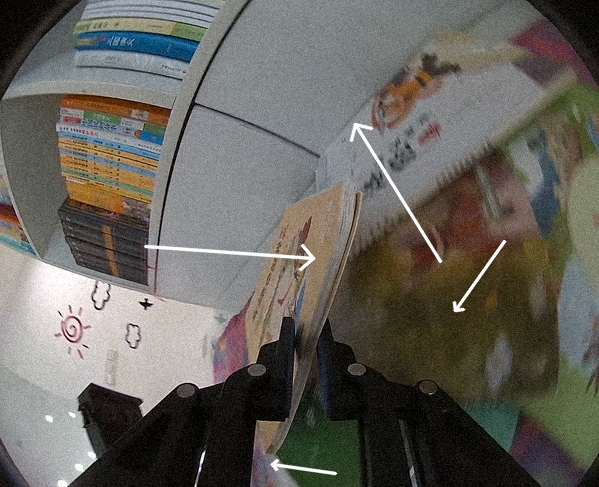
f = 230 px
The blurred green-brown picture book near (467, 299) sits 7.1 cm from the camera.
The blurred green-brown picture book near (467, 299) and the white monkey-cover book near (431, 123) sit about 10.6 cm from each other.
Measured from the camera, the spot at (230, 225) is 33.3 cm away.
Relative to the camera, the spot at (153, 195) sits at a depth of 26.4 cm.
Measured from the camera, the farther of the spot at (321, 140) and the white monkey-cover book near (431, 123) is the spot at (321, 140).
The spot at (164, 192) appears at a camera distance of 26.3 cm.
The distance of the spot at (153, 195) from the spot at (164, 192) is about 2.1 cm.
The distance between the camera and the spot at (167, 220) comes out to 30.6 cm.
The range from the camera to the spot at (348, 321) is 13.0 cm.
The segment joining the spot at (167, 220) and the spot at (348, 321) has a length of 30.9 cm.
